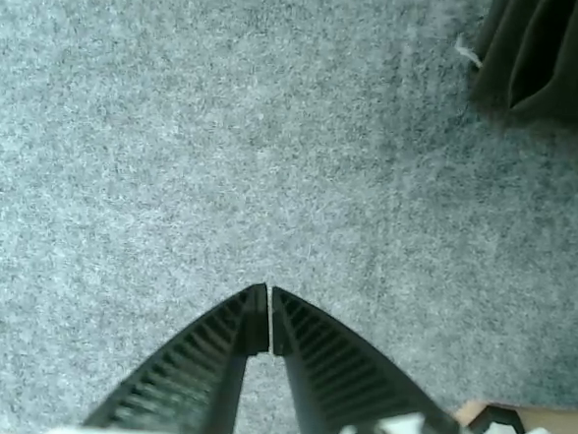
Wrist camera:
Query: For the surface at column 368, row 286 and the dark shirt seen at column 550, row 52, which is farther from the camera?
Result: The surface at column 368, row 286.
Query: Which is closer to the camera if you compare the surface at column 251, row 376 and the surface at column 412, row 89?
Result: The surface at column 412, row 89.
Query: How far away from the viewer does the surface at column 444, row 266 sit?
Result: 0.206 m.
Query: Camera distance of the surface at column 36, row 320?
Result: 0.265 m.
